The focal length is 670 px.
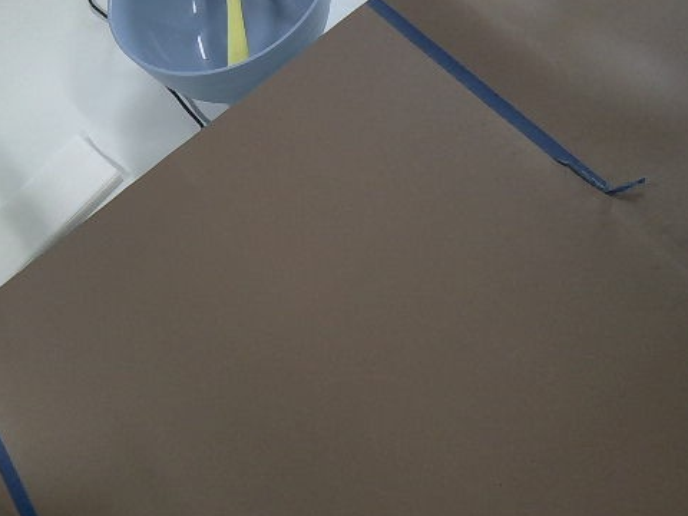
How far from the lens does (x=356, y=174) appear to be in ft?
1.48

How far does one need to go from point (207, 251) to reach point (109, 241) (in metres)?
0.08

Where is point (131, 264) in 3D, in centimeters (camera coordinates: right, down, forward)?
(-14.8, 0.4, 45.8)

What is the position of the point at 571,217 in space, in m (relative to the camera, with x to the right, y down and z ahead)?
(0.137, -0.025, 0.409)

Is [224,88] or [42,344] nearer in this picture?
[42,344]

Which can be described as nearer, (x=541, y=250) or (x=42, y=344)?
(x=541, y=250)

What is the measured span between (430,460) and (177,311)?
0.618 ft

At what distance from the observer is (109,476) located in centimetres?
40.2

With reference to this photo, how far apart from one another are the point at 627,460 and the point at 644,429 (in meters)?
0.02

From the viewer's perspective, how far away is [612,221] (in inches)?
15.86

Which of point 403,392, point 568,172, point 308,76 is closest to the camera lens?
point 403,392

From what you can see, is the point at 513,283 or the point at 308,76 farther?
the point at 308,76

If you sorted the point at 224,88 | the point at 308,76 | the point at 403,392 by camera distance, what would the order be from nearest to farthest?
1. the point at 403,392
2. the point at 308,76
3. the point at 224,88

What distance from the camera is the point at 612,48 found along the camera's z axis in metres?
0.45

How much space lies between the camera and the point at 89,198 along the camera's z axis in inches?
23.71

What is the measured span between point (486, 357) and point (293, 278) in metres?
0.13

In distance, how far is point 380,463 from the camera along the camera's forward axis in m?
0.37

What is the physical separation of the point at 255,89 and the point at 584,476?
0.34 meters

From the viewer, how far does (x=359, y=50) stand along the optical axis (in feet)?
1.60

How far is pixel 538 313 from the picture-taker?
0.39 m

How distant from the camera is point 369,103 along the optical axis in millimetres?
469

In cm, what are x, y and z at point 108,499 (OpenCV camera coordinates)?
(-14.3, 14.7, 39.6)

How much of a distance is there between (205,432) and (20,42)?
0.53 m
